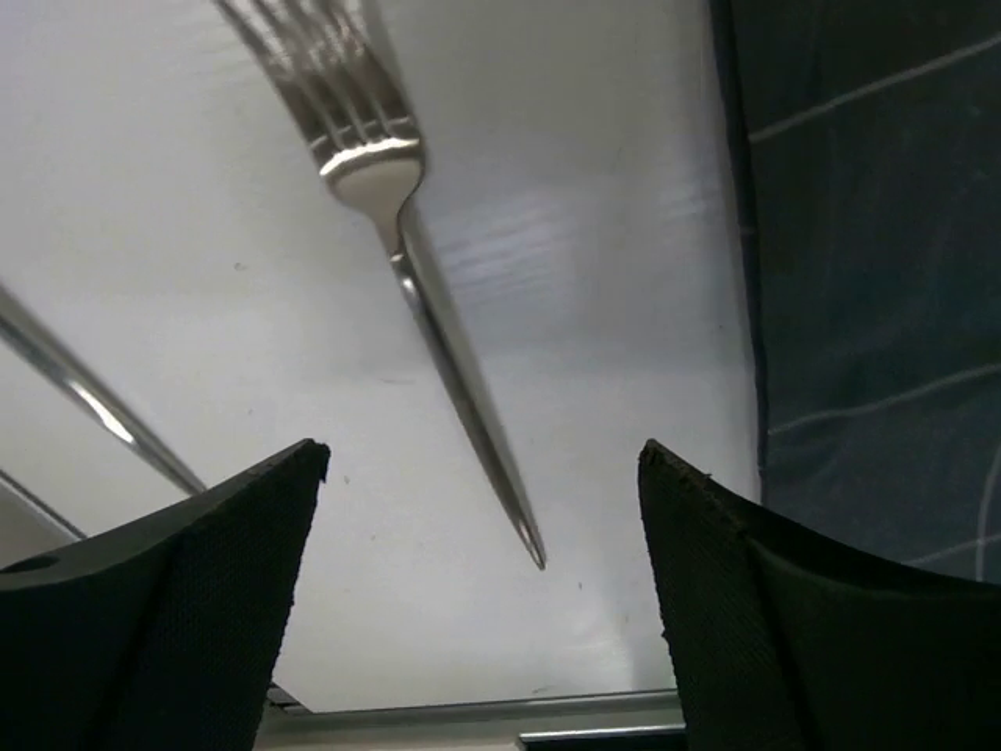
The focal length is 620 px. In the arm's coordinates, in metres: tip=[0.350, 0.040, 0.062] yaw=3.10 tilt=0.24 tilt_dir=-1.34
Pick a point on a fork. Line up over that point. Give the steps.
Fork: at (352, 116)
Where the gripper would land: (491, 346)
Error right in the image ≈ -0.031 m
Error up in the image ≈ 0.067 m
Image right, in the arm's axes = (cos(yaw), sin(yaw)) = (cos(3.10), sin(3.10)) = (-0.999, 0.042)
Image up, in the arm's axes = (-sin(yaw), cos(yaw)) = (-0.042, -0.999)
Move = error right · image right + error up · image up = -0.031 · (-0.999, 0.042) + 0.067 · (-0.042, -0.999) = (0.028, -0.068) m
Target = tip + move = (0.350, 0.040) + (0.028, -0.068) = (0.378, -0.028) m
Length of the move = √(0.028² + (-0.068)²) = 0.074 m
Lined up already (within 0.02 m)? 0.074 ≥ 0.02, so no
